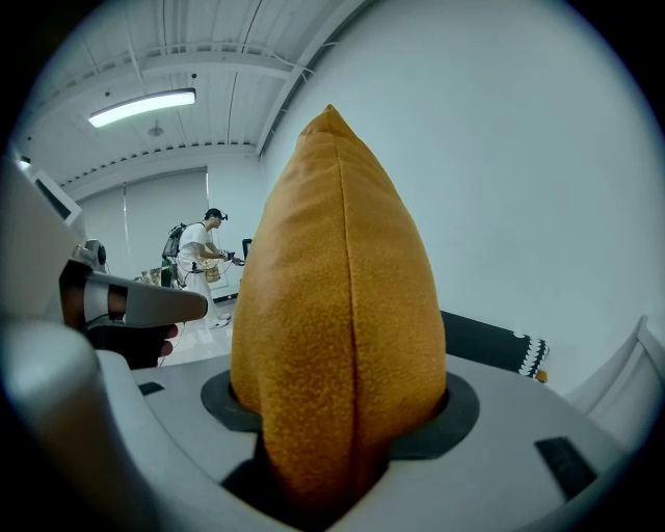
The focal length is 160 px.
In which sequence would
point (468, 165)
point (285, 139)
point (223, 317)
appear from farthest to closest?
point (223, 317)
point (285, 139)
point (468, 165)

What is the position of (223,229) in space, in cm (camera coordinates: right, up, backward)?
(-204.7, 72.1, -249.9)

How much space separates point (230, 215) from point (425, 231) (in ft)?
10.193

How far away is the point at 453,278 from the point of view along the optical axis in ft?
1.912

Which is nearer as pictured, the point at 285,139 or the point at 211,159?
the point at 285,139

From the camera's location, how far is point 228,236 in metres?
2.553

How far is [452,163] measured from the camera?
486 mm

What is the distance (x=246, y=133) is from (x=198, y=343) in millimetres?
3349

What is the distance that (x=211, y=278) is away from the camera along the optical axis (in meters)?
2.569

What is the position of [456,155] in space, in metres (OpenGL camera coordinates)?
(0.492, 0.459, -0.461)

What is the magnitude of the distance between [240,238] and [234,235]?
0.130 meters

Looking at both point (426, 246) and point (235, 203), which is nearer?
point (426, 246)

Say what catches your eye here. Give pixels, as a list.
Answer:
- thick orange fabric (338, 313)

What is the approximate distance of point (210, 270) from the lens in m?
2.541

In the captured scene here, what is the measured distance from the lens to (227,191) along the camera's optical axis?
241.2cm

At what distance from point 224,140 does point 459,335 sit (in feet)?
12.846

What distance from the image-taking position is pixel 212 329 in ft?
5.891

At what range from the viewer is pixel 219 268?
102.21 inches
